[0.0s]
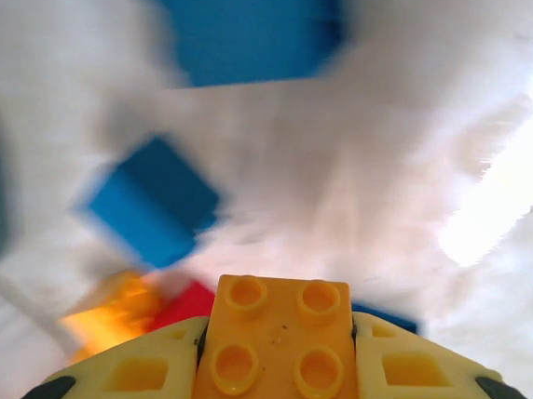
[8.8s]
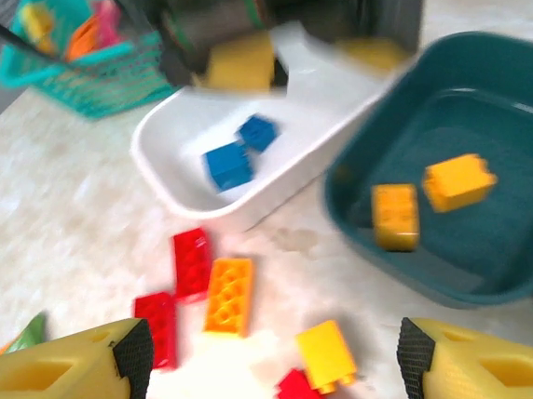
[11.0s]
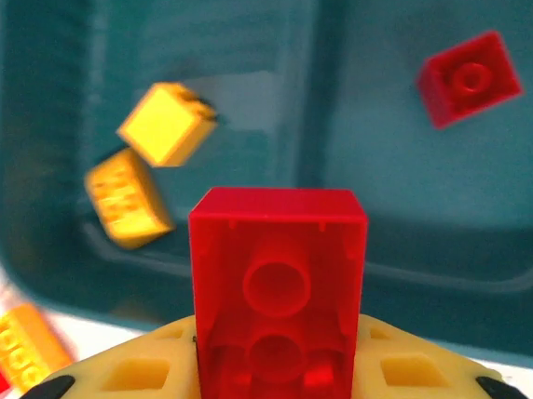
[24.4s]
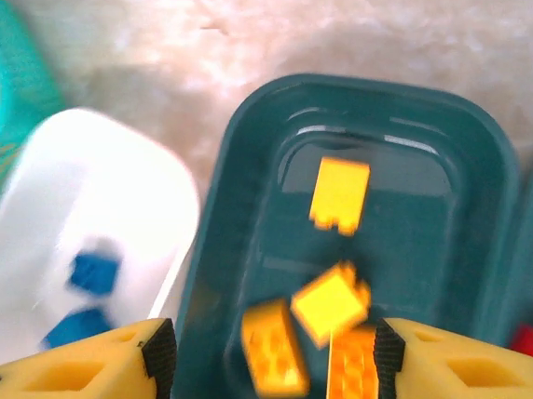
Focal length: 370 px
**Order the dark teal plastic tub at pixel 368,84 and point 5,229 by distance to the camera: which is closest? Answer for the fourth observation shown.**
the dark teal plastic tub at pixel 368,84

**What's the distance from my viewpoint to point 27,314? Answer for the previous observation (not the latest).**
27.0 cm

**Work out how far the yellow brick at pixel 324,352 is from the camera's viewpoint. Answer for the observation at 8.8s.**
25.9 cm

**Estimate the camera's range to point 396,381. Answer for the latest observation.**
7.9 cm

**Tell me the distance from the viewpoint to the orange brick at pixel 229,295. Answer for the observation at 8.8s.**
31.5 cm

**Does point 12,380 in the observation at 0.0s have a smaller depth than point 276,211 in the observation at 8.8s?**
yes

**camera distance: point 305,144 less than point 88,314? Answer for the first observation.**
yes

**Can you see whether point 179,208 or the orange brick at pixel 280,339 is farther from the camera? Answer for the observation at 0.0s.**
point 179,208

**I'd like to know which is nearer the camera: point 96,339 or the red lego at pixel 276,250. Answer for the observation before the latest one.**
the red lego at pixel 276,250

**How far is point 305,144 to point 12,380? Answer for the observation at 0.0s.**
28.7 cm

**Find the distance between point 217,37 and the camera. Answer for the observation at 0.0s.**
8.2 cm

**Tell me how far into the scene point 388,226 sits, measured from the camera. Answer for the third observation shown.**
21.9 cm

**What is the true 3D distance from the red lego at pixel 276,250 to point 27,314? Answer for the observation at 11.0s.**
27.9 cm

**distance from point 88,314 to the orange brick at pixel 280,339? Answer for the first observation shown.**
15.5 cm

